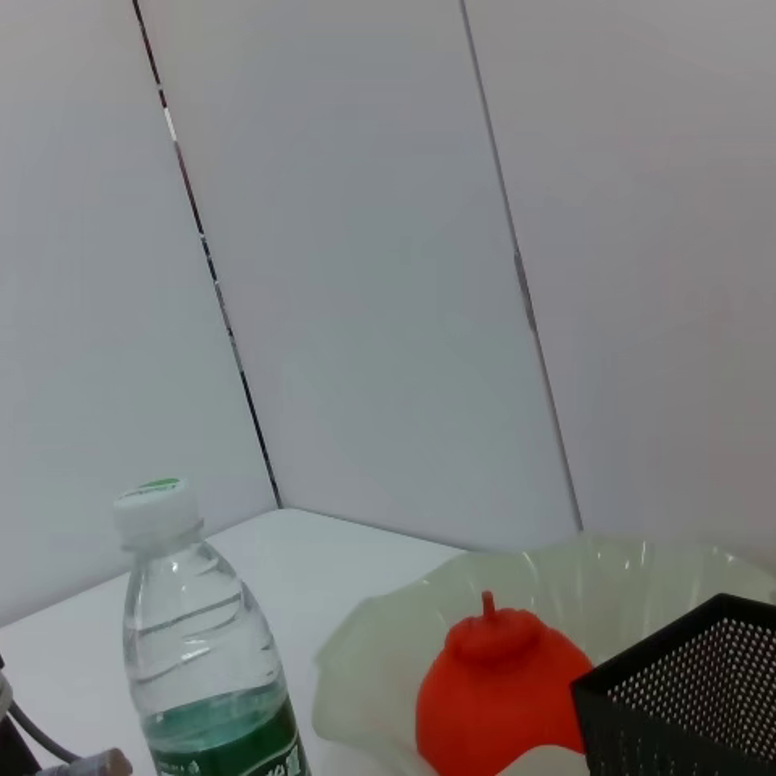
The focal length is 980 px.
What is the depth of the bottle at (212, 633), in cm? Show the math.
Physical span ≈ 5.7 cm
Edge pixels: (125, 656), (266, 620)
Apparent span = √((266 - 125)² + (656 - 620)²) = 146 px
Depth = focal length · physical span / apparent span = 980 · 5.7 / 146 = 38.3 cm
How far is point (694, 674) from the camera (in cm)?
31.8
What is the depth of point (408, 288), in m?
0.683
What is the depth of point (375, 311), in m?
0.724
